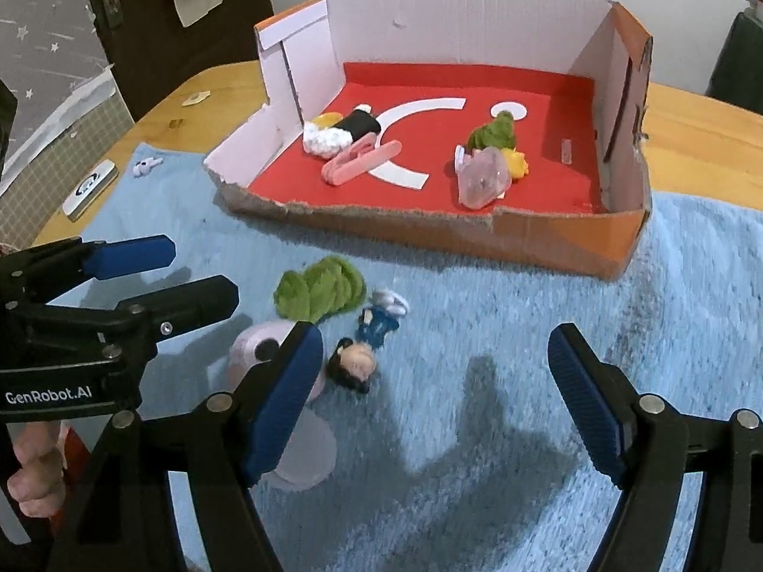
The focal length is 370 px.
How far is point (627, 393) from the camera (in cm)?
7.3
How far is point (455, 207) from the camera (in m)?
0.23
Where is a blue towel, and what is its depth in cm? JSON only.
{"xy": [464, 503], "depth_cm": 12.0}
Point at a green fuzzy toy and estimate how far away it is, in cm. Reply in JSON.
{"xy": [328, 288], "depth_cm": 16.7}
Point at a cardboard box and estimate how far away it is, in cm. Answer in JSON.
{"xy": [493, 41], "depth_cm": 30.1}
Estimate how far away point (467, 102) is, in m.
0.33
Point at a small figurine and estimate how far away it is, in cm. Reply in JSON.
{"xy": [351, 363], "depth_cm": 15.3}
